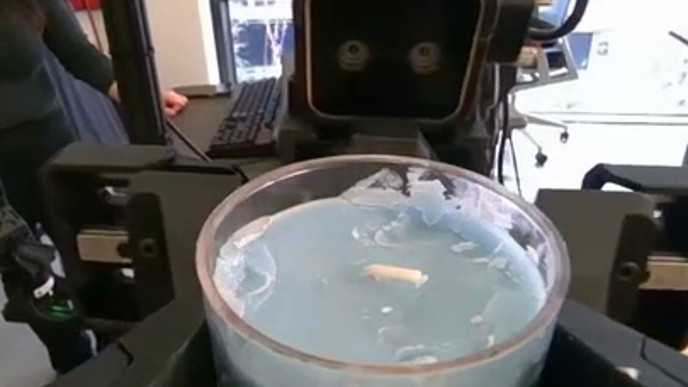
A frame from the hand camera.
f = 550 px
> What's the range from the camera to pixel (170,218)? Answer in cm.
14.7 centimetres.
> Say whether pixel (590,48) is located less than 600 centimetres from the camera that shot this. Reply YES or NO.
YES.
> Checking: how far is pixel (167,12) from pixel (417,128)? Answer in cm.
301.8 centimetres.
